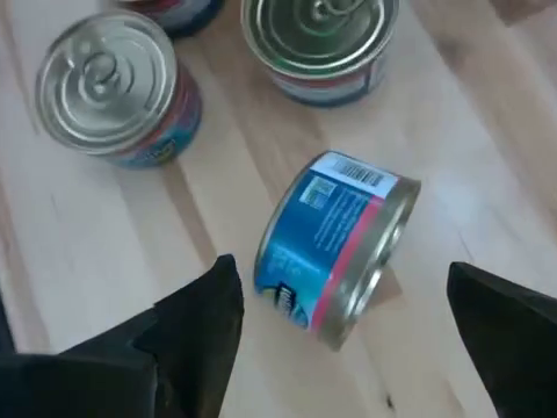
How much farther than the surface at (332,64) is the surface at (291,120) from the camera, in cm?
4.4
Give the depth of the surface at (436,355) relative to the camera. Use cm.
19.4
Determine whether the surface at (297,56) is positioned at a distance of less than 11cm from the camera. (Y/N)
N
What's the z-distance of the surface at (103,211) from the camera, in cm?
25.1
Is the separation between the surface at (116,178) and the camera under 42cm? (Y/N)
Y
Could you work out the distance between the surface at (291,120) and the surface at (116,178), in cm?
11.9
